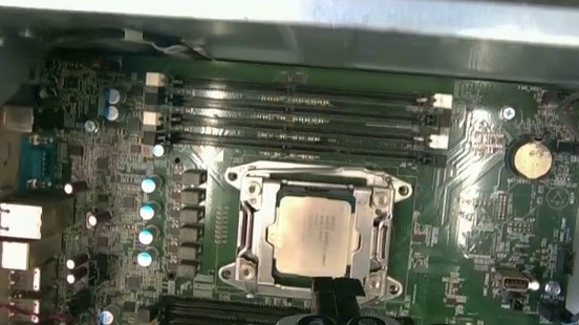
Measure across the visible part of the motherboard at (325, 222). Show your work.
Physical size ≈ 30.8 cm
Edges: (0, 216), (573, 228)
Size in pixels = sqrt((573 - 0)^2 + (228 - 216)^2) = 573 px
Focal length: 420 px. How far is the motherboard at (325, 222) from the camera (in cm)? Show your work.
Distance = focal length * physical size / size in pixels = 420 * 30.8 / 573 = 22.6 cm
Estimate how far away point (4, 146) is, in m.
0.215
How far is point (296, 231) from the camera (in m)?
0.228
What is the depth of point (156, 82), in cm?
21.6
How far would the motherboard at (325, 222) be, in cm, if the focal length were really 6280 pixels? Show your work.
Distance = focal length * physical size / size in pixels = 6280 * 30.8 / 573 = 337.6 cm
